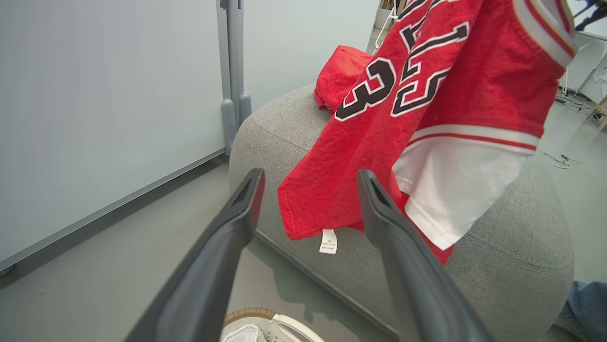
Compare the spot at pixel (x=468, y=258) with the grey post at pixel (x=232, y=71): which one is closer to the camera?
spot at pixel (x=468, y=258)
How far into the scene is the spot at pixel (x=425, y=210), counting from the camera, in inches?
9.1
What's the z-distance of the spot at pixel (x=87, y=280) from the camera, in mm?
445
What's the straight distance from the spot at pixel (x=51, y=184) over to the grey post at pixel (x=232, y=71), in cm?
47.0
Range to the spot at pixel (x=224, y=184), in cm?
71.3
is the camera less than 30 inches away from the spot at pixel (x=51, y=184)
Yes.
